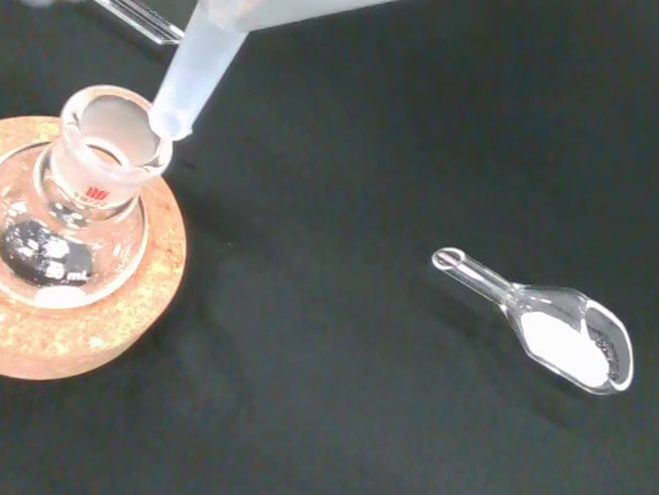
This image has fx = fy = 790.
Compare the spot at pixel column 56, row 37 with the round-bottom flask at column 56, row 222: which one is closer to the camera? The round-bottom flask at column 56, row 222 is closest.
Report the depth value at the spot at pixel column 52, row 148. Roughly 20.1 centimetres.
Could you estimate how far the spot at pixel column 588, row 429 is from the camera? Looks like 35.0 centimetres.
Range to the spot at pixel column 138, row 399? Depth: 26.4 centimetres.
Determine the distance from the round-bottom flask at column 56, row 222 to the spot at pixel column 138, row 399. The distance is about 7.5 centimetres.
